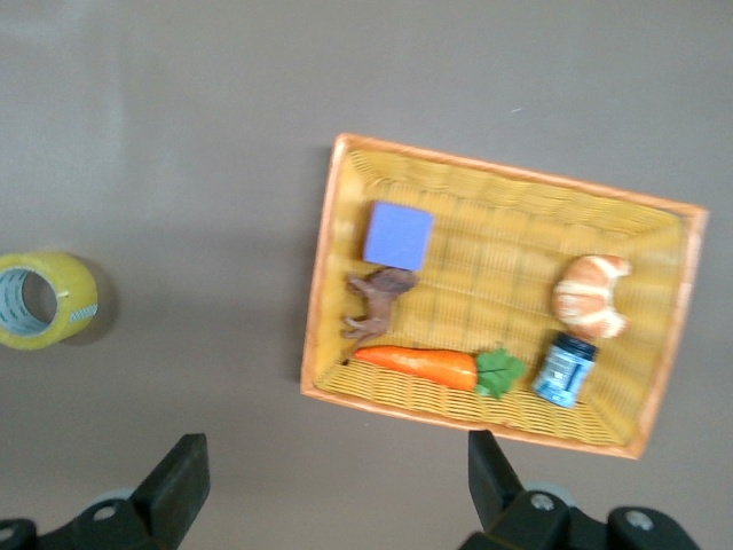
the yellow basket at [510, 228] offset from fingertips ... Right by 18 centimetres / up by 7 centimetres / forward by 36 centimetres.
